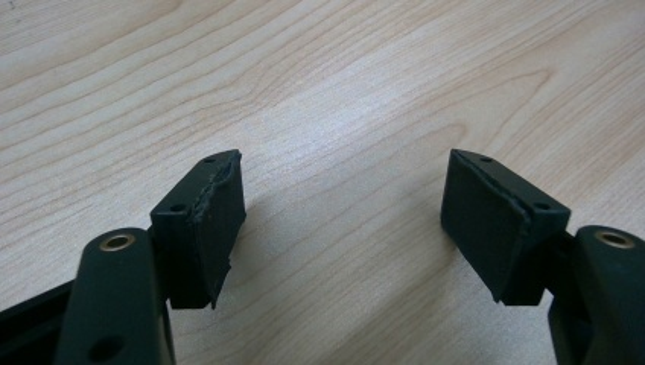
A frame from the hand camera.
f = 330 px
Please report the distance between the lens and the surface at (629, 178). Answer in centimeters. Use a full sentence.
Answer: Measured from the camera, the surface at (629, 178) is 11.4 cm away.
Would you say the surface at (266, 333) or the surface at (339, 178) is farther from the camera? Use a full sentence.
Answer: From the camera's viewpoint, the farther of the surface at (266, 333) and the surface at (339, 178) is the surface at (339, 178).
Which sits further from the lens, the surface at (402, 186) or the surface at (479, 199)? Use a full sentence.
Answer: Looking at the surface at (479, 199) and the surface at (402, 186), the one further back is the surface at (402, 186).
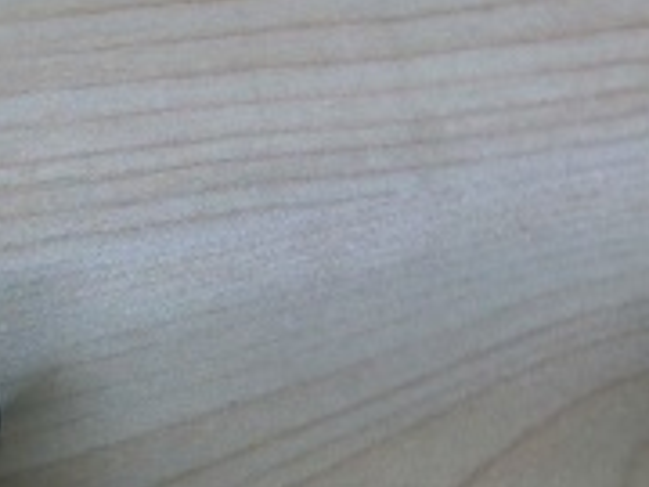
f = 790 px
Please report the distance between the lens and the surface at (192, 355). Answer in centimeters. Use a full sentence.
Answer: Measured from the camera, the surface at (192, 355) is 9.7 cm away.
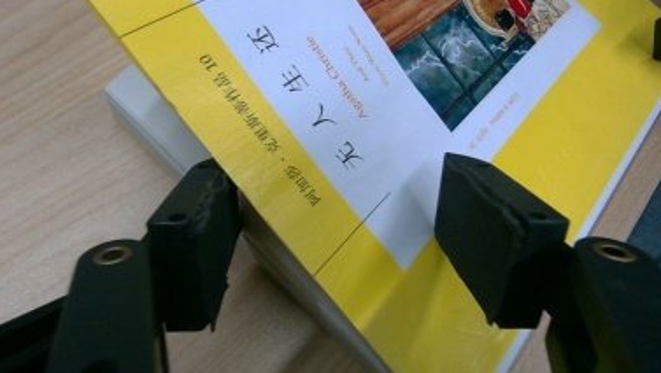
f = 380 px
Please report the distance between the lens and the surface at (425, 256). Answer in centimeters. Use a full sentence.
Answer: Measured from the camera, the surface at (425, 256) is 10.0 cm away.
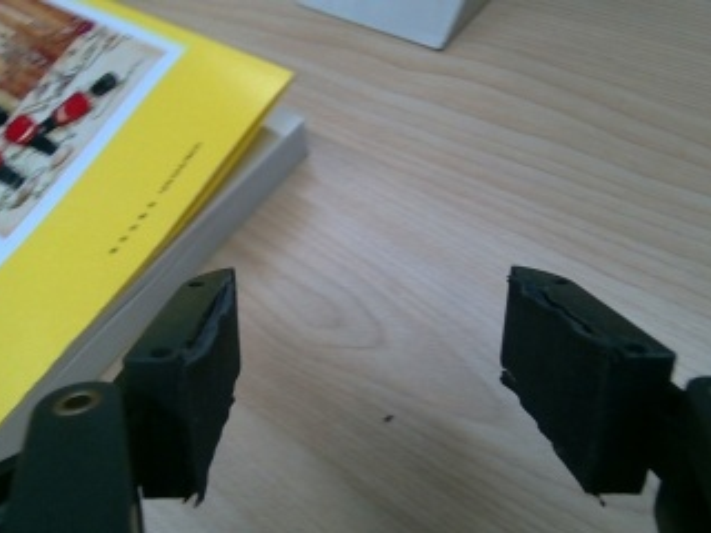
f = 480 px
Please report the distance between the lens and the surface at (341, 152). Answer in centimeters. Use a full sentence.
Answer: Measured from the camera, the surface at (341, 152) is 18.0 cm away.
